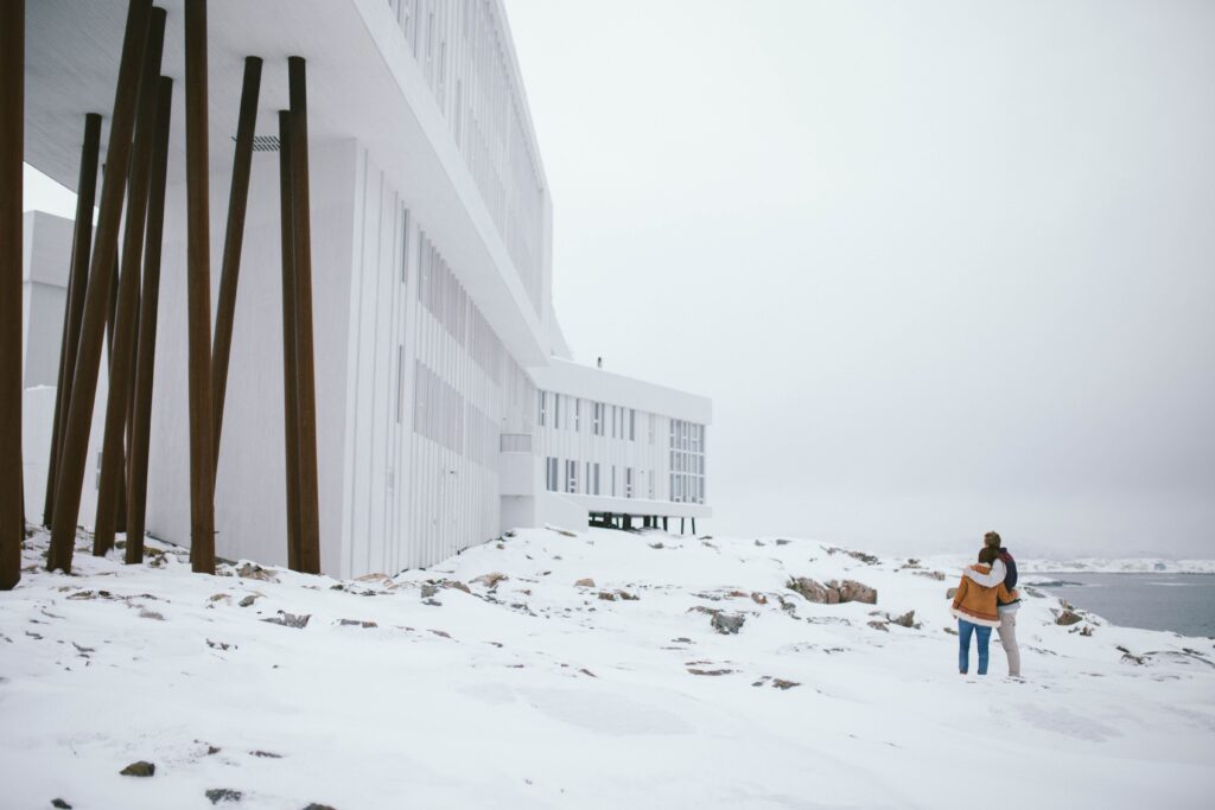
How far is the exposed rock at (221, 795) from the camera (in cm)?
376.4
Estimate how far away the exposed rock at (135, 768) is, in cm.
381.8
